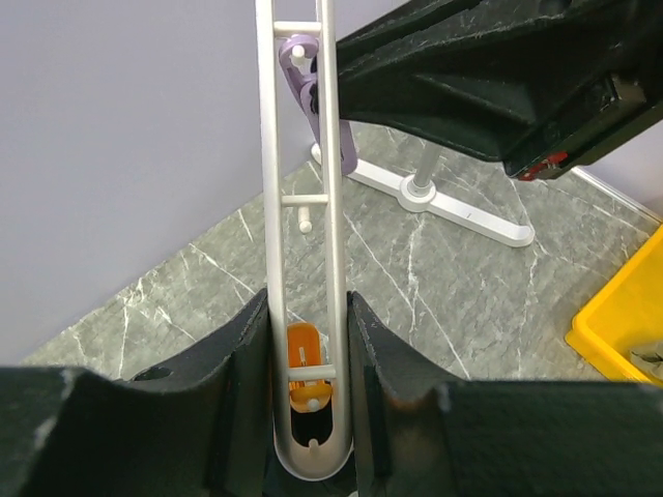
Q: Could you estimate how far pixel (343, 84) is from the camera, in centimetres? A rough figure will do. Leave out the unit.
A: 14
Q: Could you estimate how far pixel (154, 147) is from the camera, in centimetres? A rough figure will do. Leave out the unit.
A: 47
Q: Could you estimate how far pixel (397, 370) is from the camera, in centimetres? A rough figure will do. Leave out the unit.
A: 8
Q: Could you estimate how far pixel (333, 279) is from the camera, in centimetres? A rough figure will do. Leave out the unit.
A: 12
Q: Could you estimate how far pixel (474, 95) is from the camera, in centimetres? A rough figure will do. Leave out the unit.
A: 14
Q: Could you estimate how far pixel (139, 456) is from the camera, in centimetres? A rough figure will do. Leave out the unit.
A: 5
